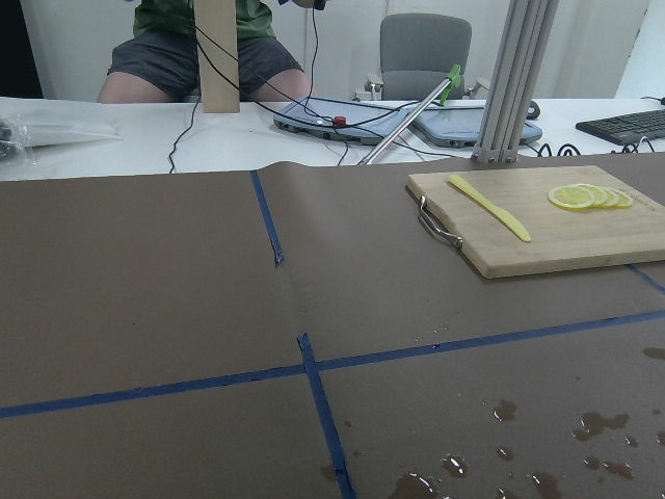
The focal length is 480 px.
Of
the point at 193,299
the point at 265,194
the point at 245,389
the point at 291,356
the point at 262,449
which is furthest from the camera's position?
the point at 265,194

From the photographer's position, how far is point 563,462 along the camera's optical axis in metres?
0.339

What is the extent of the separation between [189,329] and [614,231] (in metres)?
0.513

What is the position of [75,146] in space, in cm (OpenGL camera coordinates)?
(-54.4, 22.4, -101.9)

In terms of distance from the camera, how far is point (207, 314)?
0.447m

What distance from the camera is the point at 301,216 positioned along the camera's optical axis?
612mm

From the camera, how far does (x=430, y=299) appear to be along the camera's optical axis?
0.487m

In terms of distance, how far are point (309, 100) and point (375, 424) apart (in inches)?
41.91

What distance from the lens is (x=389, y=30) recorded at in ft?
7.331

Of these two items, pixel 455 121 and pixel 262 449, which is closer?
pixel 262 449

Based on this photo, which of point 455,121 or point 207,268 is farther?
point 455,121

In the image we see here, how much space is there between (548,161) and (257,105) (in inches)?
31.79

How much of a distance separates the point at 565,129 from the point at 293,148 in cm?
77.3

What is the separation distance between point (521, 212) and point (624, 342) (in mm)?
221

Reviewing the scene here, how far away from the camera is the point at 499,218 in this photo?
60.0cm

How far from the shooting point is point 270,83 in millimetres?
1457

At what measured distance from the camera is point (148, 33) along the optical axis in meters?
1.466

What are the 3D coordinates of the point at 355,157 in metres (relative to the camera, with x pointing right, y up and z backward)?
(0.050, 0.208, -1.061)

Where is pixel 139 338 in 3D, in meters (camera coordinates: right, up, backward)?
(-0.166, -0.074, -0.416)

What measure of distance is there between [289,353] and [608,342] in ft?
0.971

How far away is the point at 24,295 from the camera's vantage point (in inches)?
17.84

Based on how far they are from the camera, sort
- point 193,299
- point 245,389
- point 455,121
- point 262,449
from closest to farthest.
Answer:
point 262,449 < point 245,389 < point 193,299 < point 455,121

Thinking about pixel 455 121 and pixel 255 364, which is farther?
pixel 455 121
